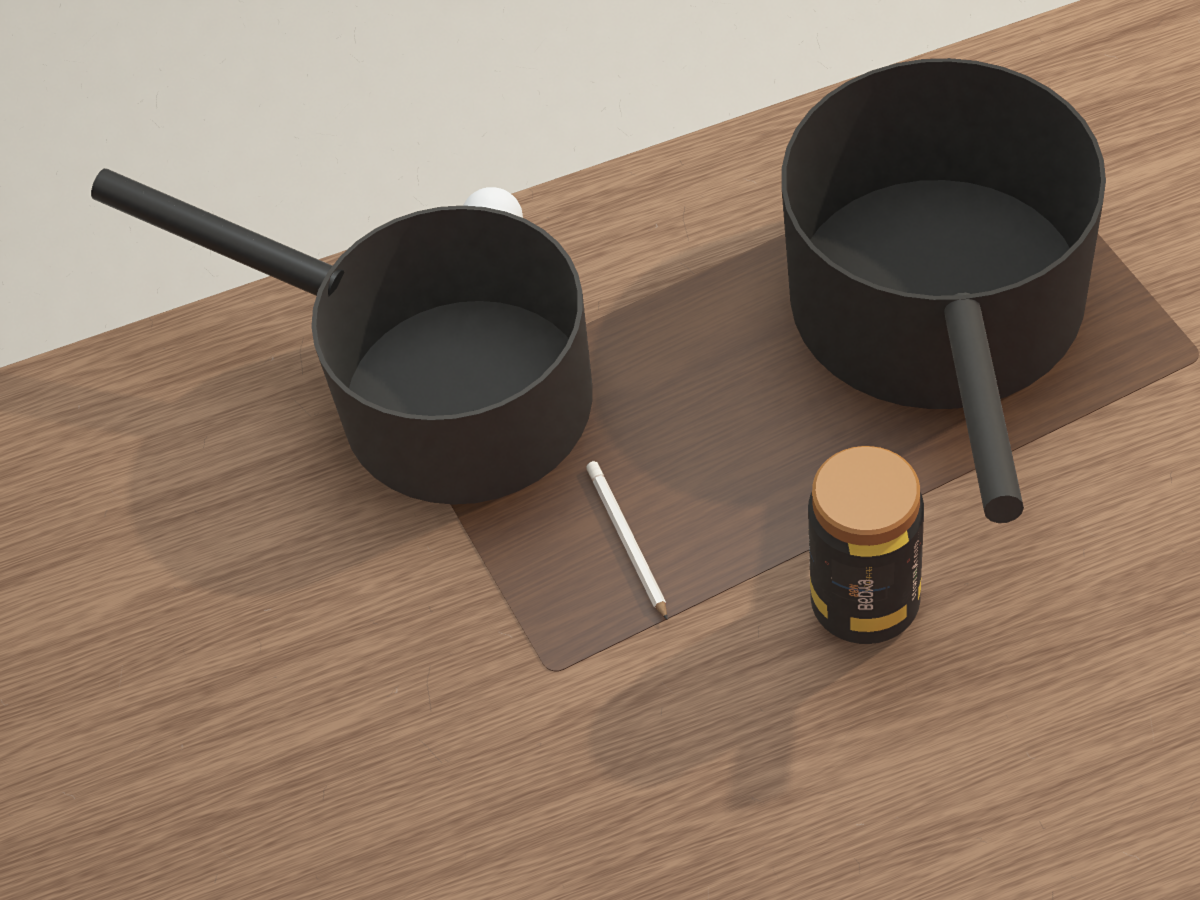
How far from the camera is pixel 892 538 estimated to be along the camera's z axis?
4.317ft

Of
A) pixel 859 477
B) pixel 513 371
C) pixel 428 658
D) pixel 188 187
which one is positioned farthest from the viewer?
pixel 188 187

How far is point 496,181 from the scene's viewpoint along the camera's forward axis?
2625mm

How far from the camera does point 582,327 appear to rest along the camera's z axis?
4.778 feet

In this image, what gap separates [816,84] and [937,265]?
3.752 ft

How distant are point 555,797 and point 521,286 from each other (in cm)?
36.3

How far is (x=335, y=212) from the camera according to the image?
262.0cm

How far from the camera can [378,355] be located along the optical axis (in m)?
1.560

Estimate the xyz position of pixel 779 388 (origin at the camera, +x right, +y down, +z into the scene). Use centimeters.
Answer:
(11.6, -4.0, 152.0)

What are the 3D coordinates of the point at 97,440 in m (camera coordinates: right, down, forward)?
(-0.331, -0.006, 1.546)

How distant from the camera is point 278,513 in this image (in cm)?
149.9

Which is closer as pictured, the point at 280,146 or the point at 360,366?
the point at 360,366

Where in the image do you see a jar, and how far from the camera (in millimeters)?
[865,544], 1316 millimeters

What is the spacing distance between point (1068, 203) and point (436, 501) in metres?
0.457

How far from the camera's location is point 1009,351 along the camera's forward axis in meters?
1.459

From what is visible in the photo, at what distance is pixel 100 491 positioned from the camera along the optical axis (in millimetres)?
1522

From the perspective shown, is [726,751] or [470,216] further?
[470,216]

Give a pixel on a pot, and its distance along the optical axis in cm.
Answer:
[428, 339], 156.4 cm

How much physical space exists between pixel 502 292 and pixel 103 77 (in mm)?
1358
